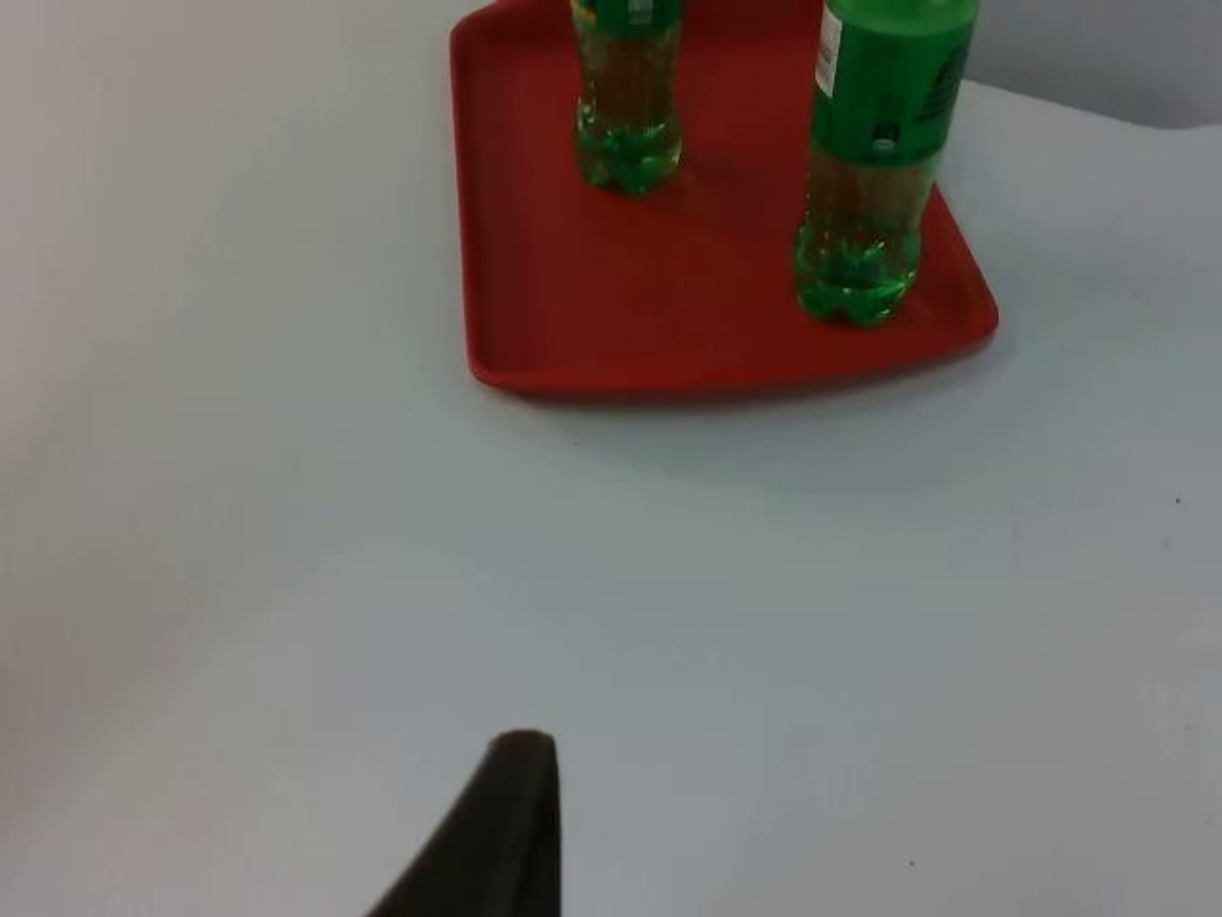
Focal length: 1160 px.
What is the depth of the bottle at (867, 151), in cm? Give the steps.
Real span ≈ 5.4 cm
Opposite edges: (813, 140), (936, 166)
Apparent span = √((936 - 813)² + (166 - 140)²) = 126 px
Distance = focal length · real span / apparent span = 1160 · 5.4 / 126 = 49.7 cm
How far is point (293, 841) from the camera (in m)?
0.410
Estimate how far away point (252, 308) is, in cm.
60.1
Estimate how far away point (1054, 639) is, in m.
0.453
